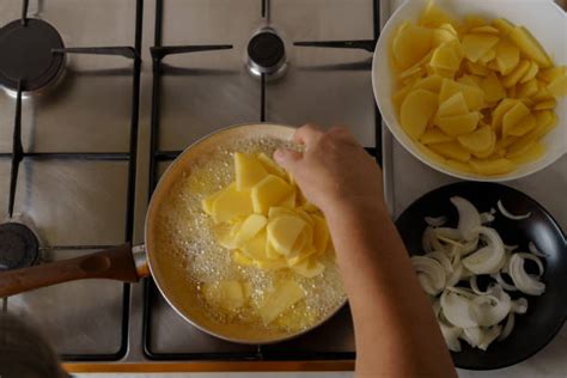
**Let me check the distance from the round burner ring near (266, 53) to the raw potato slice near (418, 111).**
Just about 0.21 metres.

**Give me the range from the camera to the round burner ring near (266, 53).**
The round burner ring near (266, 53) sits about 1.32 metres away.

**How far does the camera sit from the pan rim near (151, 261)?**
Depth: 1.21 metres.

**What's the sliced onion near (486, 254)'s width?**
Looks like 0.03 metres.

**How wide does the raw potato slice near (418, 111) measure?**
Maybe 0.04 metres.

